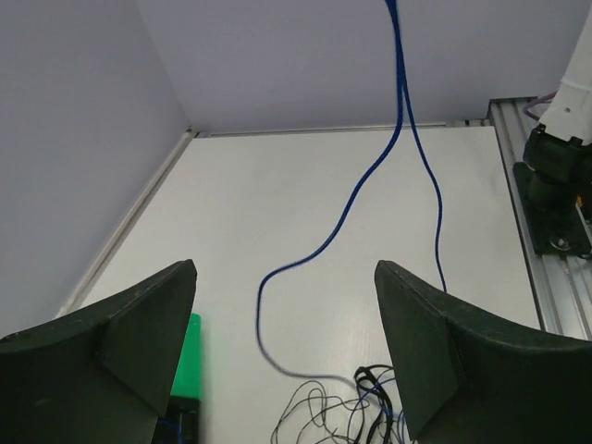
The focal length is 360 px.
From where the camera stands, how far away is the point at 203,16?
0.77m

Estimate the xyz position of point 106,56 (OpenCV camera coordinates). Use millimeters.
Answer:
(-381, -338, 711)

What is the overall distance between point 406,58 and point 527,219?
1.353 ft

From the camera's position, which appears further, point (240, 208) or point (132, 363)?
point (240, 208)

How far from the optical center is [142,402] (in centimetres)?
9.7

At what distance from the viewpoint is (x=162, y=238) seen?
2.283ft

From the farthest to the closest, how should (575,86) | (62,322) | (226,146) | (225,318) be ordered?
1. (226,146)
2. (225,318)
3. (575,86)
4. (62,322)

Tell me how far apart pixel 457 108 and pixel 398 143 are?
0.18 metres

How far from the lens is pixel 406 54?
2.439 ft

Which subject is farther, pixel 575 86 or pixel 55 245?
pixel 55 245

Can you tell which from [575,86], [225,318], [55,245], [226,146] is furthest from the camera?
[226,146]

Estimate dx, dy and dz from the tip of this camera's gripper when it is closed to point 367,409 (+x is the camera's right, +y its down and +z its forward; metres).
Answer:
(0.086, 0.196, 0.270)

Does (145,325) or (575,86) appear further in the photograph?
(575,86)

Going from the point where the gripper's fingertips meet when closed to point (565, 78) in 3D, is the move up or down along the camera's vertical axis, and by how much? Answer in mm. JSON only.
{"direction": "up", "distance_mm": 193}

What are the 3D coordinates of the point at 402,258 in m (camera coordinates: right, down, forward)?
(0.161, 0.048, 0.559)

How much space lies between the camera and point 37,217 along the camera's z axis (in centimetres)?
58.6

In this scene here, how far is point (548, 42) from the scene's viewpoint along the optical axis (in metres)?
0.68

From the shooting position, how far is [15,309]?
557 millimetres

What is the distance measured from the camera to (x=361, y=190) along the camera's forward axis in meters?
0.68

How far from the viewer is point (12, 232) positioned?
550 mm

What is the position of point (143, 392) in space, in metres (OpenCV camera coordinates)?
(-0.042, 0.045, 0.098)

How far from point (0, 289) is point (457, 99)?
912mm

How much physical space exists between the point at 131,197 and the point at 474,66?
0.78 metres

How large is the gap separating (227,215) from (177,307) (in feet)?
1.95

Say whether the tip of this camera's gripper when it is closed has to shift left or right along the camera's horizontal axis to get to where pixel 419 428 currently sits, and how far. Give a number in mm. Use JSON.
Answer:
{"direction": "right", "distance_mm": 38}

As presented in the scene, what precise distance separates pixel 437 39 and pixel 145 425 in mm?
810

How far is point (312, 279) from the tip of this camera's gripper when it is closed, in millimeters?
422
